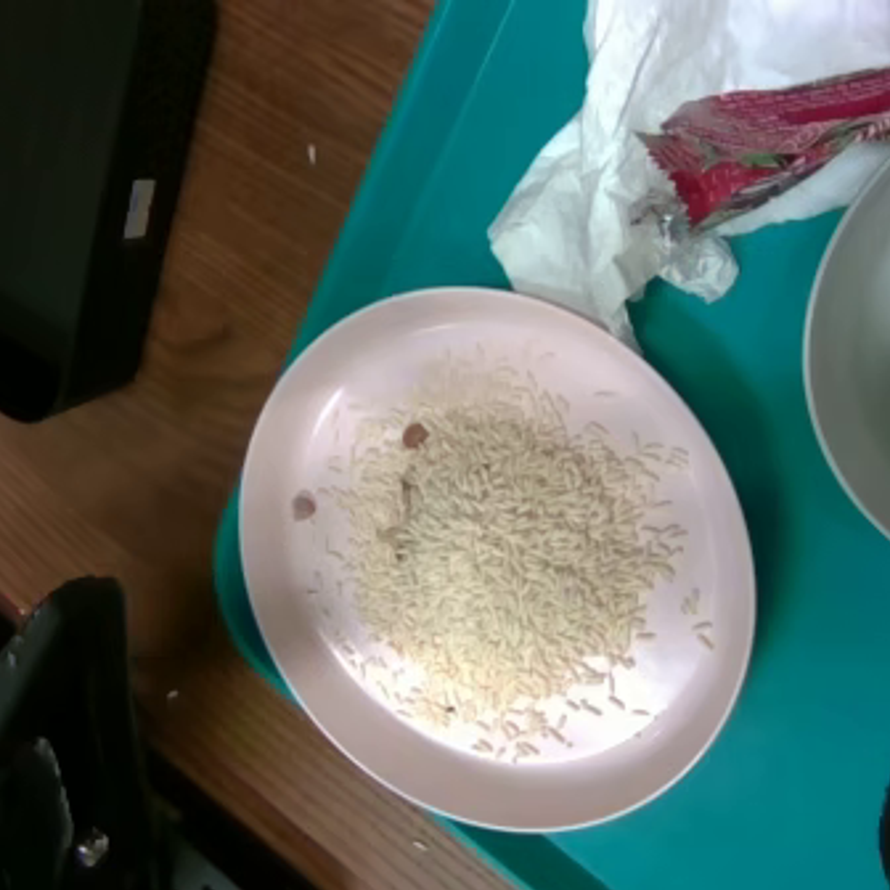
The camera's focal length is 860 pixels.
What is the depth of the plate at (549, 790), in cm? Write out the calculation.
True span: about 18.4 cm
Edge pixels: (497, 292), (497, 827)
Apparent span = 827 - 292 = 535 px
Distance from the camera = focal length * true span / apparent span = 860 * 18.4 / 535 = 29.6 cm
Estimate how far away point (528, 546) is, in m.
0.28
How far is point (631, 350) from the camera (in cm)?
24.4
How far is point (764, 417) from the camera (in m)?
0.26
